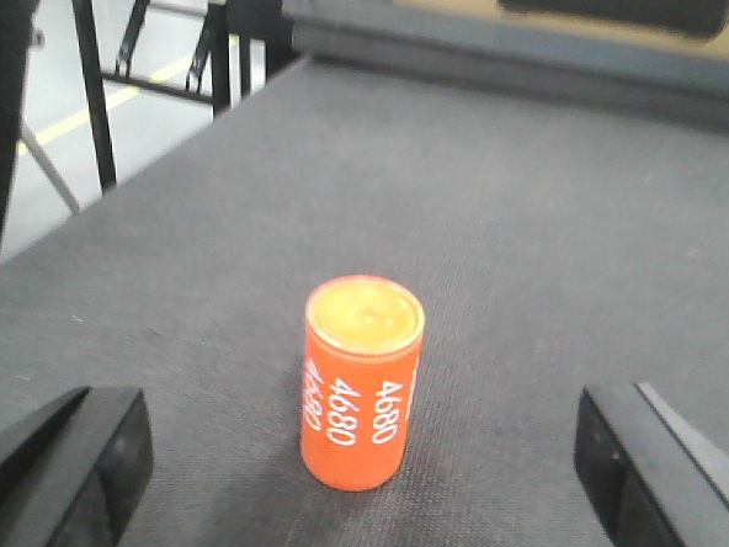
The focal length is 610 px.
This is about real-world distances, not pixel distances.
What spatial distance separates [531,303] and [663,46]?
0.41m

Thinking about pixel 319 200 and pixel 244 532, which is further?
pixel 319 200

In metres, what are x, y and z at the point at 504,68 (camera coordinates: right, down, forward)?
(0.160, -0.235, 0.692)

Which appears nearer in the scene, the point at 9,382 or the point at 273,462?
the point at 273,462

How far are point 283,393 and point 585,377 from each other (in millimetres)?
164

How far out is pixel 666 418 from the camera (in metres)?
0.10

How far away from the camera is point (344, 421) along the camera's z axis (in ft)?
0.80

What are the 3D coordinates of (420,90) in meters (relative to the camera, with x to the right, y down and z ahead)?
(0.065, -0.211, 0.698)

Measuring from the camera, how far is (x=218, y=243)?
41.8 cm

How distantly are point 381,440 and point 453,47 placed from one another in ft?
1.83

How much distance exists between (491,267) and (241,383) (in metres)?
0.19

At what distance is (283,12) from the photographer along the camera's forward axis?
730 millimetres

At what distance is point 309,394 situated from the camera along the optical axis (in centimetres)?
24.9

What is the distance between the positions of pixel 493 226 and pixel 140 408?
0.39 meters

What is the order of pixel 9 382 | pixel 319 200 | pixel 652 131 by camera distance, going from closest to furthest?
pixel 9 382 → pixel 319 200 → pixel 652 131

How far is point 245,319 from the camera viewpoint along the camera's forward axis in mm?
355

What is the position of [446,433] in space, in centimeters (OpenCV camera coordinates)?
(3.9, 7.7, 29.8)

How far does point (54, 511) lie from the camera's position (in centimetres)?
8.0

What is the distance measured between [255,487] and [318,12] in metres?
0.60

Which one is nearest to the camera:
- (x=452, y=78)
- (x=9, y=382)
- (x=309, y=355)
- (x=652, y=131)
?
(x=309, y=355)

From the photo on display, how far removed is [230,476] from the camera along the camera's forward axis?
0.27 m

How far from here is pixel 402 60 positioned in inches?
28.43

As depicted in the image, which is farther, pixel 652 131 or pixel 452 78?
pixel 452 78
